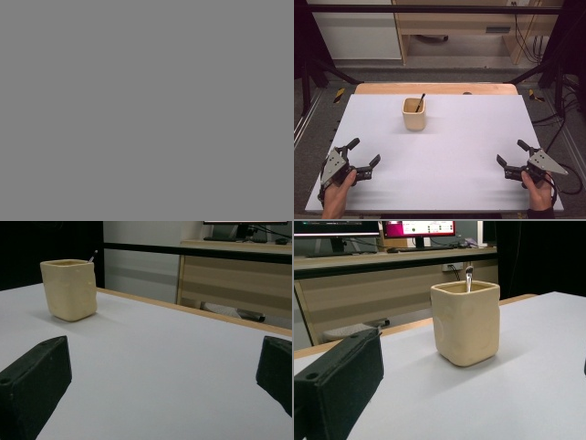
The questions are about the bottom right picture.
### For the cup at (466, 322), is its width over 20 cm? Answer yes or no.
No

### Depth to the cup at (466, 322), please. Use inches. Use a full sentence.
In this image, the depth of the cup at (466, 322) is roughly 10.8 in.

